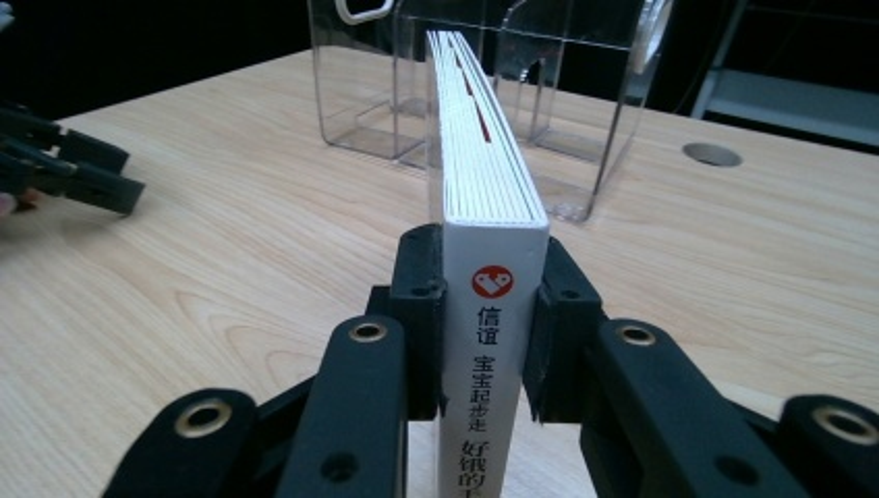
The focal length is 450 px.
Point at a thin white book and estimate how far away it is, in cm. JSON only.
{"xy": [496, 225], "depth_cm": 7.4}
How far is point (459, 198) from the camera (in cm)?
8.0
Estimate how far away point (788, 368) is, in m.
0.216
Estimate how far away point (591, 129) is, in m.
0.446
